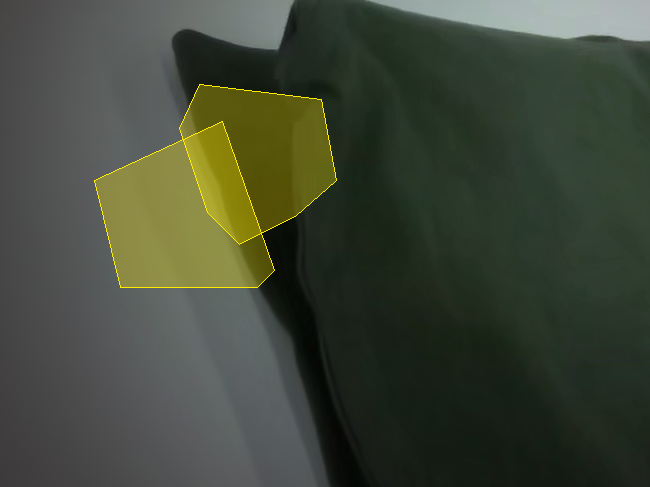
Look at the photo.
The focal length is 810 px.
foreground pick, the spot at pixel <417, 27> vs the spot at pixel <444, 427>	The spot at pixel <444, 427>
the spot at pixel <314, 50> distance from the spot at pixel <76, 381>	127 mm
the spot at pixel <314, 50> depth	263 mm
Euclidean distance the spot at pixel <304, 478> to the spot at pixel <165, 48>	169 mm
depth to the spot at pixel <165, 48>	301 mm
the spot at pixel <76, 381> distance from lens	212 mm
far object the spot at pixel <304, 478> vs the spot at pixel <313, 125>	The spot at pixel <313, 125>
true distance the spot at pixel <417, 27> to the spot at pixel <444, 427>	142 mm
